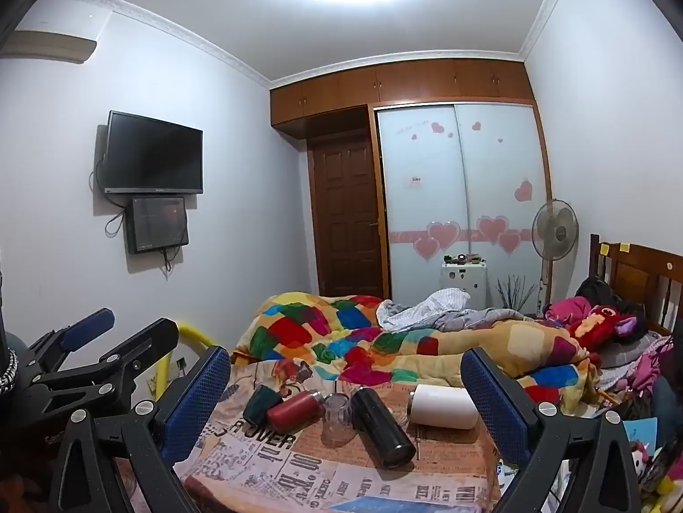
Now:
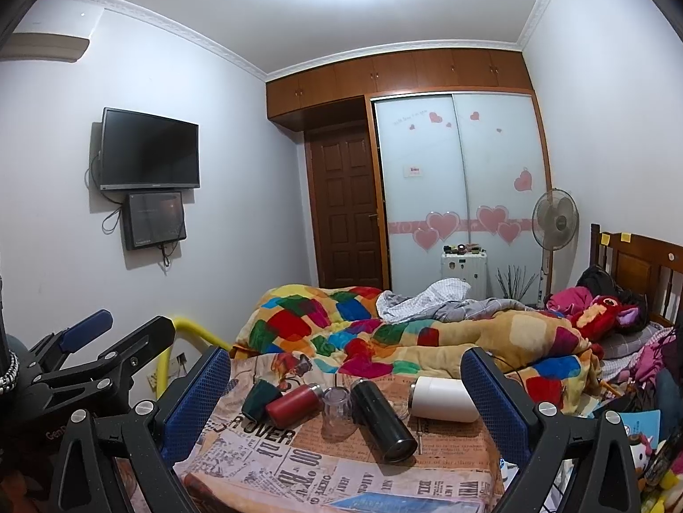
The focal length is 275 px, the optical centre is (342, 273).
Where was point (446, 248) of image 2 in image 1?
[446, 258]
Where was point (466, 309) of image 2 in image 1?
[465, 319]
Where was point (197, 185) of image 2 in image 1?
[200, 191]
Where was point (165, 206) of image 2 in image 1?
[168, 211]
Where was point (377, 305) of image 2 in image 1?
[377, 314]
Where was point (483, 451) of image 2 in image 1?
[480, 457]
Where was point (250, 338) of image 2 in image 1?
[251, 345]
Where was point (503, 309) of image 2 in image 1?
[502, 318]
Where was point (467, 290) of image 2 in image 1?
[467, 300]
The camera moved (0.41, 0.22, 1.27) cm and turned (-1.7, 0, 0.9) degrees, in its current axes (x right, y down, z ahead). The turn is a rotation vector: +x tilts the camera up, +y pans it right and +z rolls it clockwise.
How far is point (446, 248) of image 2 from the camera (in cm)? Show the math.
Same point in image 1: (446, 258)
Lens distortion: small
With the camera's turn undone = (446, 258) rotated by (1.7, 0, -0.9) degrees = (446, 248)
Disparity in x = 446 - 446 = 0 px, too small to triangulate
Depth ≈ 205.5 cm
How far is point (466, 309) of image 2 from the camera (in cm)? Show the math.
Same point in image 1: (465, 319)
Lens distortion: too large to triangulate
Depth ≈ 94.2 cm
